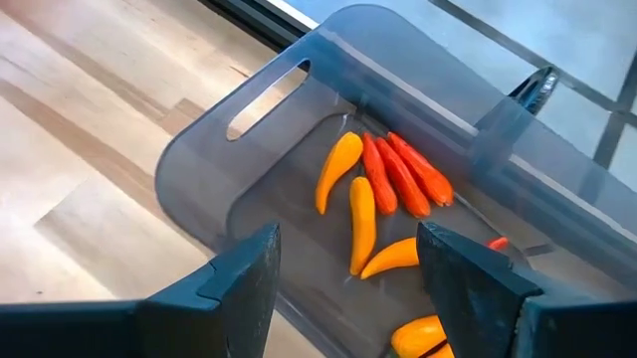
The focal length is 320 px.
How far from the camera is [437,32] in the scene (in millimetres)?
1474

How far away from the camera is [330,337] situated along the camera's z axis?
17.8 centimetres

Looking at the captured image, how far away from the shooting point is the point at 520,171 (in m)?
0.193

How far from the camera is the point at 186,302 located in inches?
2.21

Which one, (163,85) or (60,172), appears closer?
(60,172)

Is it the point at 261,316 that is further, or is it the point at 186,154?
the point at 186,154

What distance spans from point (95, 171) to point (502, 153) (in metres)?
0.246

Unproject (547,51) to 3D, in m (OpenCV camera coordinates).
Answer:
(1.070, -0.620, 1.529)

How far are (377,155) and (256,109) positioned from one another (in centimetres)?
8.9

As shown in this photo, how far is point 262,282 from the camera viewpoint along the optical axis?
80 mm

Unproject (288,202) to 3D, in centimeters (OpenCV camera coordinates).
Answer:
(-2.3, 1.4, 20.2)

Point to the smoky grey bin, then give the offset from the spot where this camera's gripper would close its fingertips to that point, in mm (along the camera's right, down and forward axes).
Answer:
[289,149], offset (-34, -39, 106)

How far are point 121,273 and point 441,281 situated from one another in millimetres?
170

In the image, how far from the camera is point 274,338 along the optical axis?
17.5cm

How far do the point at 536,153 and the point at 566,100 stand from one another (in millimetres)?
1624

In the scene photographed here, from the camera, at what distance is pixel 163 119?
8.31 inches

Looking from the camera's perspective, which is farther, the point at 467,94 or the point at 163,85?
the point at 163,85

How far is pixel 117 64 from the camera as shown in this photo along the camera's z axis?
22.1 centimetres
